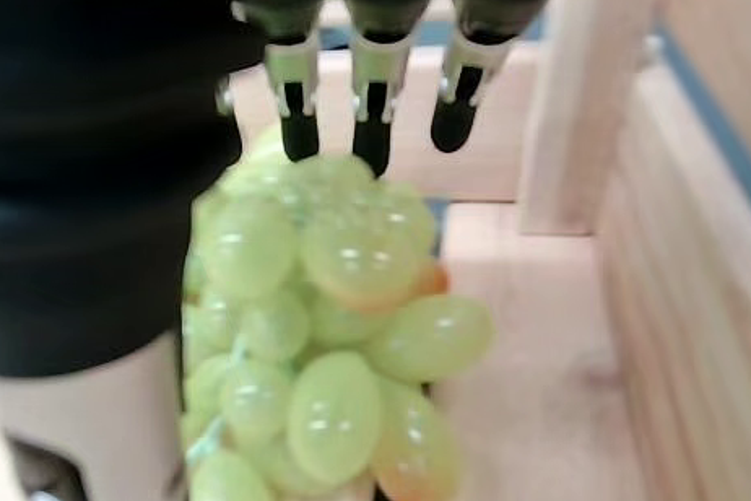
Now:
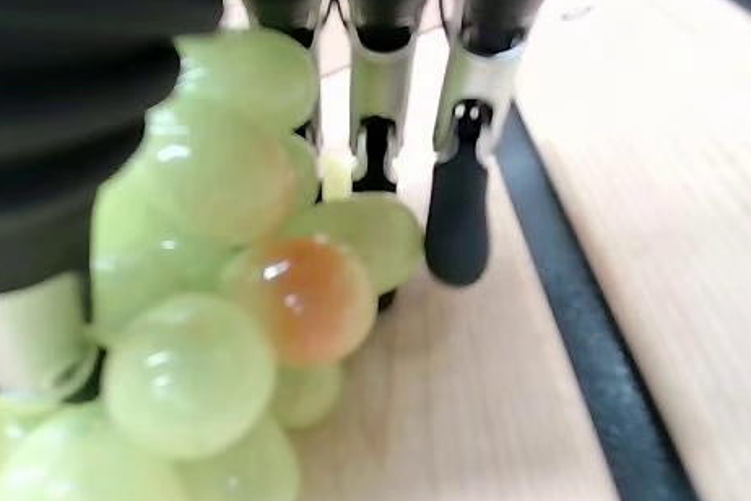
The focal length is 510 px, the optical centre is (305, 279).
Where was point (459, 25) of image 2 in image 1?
on the gripper
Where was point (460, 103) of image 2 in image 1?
on the gripper
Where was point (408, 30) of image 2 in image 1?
on the gripper
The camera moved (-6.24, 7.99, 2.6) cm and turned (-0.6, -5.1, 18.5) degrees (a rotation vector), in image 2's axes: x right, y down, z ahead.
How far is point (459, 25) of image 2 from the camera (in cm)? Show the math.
Same point in image 1: it moves with the camera, so can't triangulate
Estimated depth ≈ 10.3 cm
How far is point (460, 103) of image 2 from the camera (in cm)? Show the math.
Same point in image 1: it moves with the camera, so can't triangulate
Estimated depth ≈ 11.6 cm
